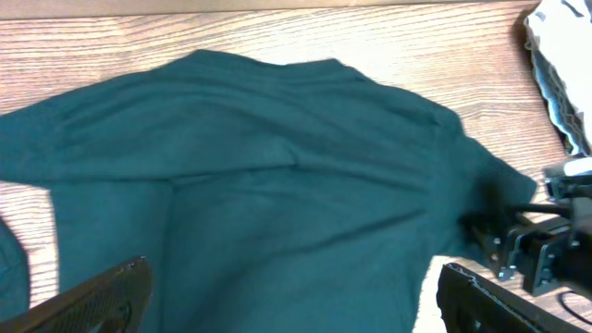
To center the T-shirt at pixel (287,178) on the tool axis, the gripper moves 0.01m to the left and 0.10m down.
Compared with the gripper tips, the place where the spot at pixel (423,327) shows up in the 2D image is lower.
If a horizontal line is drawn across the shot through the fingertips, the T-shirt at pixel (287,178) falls above it.
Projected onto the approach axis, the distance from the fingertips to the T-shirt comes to 0.25m.
